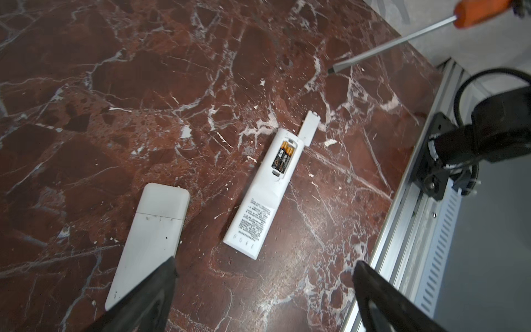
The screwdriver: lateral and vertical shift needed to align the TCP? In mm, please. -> Translate 156 millimetres right and 121 millimetres up.
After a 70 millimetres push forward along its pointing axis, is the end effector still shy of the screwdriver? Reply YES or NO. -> YES
